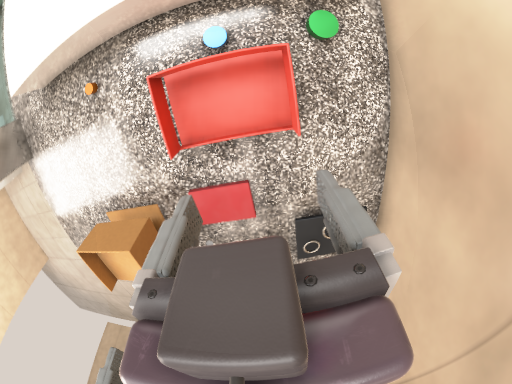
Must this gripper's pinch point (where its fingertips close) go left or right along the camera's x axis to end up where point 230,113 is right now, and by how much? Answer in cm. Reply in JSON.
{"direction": "left", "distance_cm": 3.2}

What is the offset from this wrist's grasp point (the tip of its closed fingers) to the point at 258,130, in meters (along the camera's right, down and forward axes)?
(0.003, -0.081, 0.091)

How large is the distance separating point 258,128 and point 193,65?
4.42 inches

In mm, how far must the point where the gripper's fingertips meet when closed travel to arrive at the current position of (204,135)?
143

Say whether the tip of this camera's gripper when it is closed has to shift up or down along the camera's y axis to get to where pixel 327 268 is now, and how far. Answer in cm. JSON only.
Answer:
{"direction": "down", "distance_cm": 2.2}

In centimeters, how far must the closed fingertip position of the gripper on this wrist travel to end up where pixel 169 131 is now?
14.2

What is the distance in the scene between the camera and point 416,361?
0.568 ft

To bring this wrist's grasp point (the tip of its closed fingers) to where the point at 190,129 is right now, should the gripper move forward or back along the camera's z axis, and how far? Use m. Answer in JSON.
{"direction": "forward", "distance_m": 0.094}

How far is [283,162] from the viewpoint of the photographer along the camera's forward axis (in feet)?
0.950

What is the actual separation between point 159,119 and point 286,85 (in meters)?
0.153

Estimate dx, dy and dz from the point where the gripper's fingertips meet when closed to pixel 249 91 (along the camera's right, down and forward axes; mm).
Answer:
(-8, -126, 72)

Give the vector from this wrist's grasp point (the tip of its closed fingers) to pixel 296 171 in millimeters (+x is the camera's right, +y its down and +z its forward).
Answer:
(59, -34, 139)

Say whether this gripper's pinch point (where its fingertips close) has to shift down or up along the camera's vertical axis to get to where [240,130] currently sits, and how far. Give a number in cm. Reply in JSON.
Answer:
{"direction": "up", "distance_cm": 8.3}

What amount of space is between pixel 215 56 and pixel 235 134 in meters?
0.103

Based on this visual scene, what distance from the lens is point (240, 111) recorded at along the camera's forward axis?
0.243 meters

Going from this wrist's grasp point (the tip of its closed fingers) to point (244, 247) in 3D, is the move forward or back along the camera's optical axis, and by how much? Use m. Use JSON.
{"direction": "back", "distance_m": 0.105}

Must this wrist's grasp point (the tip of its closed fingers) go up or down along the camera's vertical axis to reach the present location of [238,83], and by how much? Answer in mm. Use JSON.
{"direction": "up", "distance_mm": 135}

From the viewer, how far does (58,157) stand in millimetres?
268

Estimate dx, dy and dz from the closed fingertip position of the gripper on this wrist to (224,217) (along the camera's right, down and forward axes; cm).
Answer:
(-5.0, 3.6, 16.7)

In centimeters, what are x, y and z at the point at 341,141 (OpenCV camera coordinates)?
(12.2, -7.2, 27.3)
